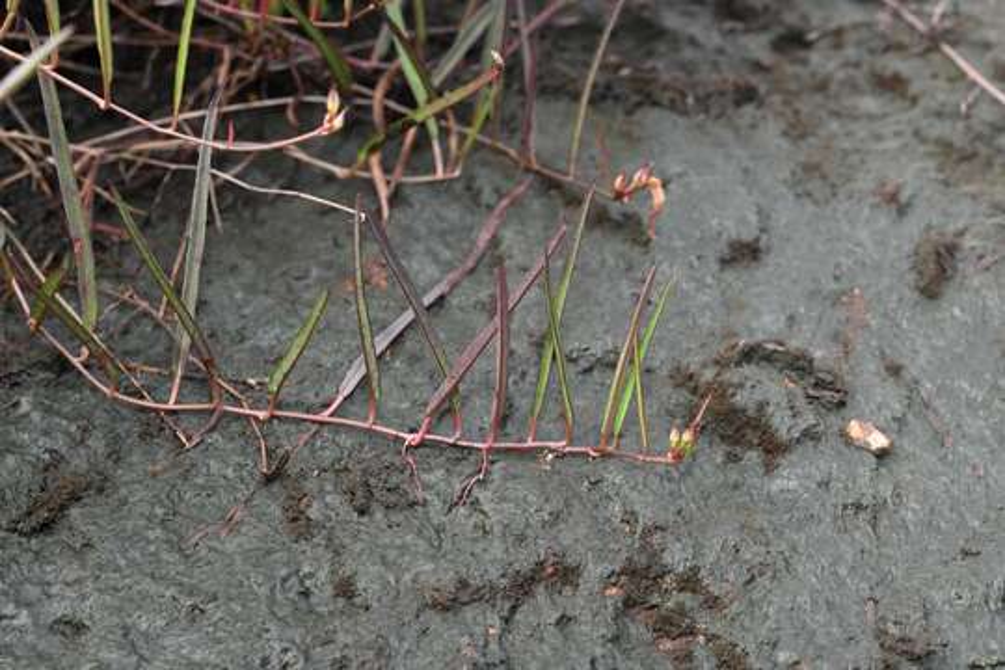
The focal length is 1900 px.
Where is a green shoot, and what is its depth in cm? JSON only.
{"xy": [194, 241], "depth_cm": 37.9}
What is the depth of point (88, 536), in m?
0.354
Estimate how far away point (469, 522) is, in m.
0.360
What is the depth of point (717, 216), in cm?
42.6
